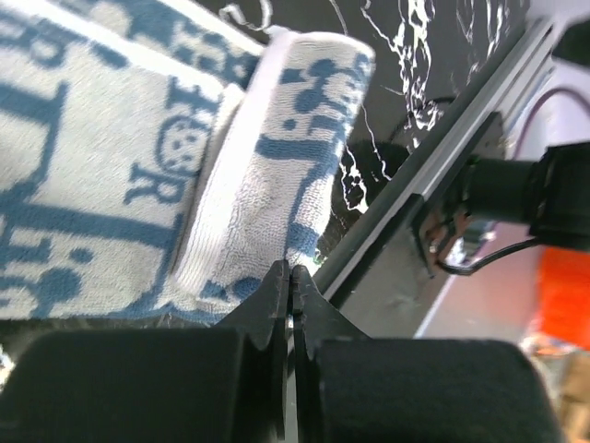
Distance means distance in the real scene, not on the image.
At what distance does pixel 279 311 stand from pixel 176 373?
60 millimetres

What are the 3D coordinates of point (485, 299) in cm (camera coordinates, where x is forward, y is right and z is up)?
(49.2, 26.1, -10.3)

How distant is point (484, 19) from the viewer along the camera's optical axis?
0.359m

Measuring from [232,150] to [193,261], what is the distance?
0.054 m

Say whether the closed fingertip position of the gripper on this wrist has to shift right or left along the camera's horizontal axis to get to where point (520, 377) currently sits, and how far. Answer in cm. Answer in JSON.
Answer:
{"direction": "right", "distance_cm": 2.2}

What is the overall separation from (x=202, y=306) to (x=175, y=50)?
11.9 centimetres

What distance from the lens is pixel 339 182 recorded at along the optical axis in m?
0.251

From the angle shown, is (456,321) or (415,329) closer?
(415,329)

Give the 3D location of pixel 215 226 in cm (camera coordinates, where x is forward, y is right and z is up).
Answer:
(16.3, -3.7, -0.1)

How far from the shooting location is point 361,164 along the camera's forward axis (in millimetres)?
264

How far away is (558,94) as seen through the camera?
54.5 centimetres

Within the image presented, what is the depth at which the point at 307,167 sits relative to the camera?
16.7 centimetres

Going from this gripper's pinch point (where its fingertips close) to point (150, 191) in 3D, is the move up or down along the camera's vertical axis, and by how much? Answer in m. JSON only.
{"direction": "up", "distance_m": 0.034}

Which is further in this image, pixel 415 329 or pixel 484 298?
pixel 484 298

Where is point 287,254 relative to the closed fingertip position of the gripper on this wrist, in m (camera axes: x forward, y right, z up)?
(0.004, -0.002, 0.007)

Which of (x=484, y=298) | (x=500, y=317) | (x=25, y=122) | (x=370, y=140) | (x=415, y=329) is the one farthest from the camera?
(x=500, y=317)

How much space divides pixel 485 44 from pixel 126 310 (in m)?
0.409

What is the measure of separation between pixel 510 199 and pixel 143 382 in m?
0.351

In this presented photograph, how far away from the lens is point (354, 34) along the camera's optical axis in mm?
235

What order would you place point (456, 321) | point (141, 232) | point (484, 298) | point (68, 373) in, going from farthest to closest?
point (484, 298), point (456, 321), point (141, 232), point (68, 373)

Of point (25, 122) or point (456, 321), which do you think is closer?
point (25, 122)

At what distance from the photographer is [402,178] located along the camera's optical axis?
0.314 m

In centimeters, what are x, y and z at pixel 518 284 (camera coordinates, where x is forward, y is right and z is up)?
(59.0, 36.8, -9.9)

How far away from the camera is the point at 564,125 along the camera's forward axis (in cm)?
56.8

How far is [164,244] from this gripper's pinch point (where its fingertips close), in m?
0.060

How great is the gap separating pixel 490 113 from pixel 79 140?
0.409m

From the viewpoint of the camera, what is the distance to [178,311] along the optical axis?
174 millimetres
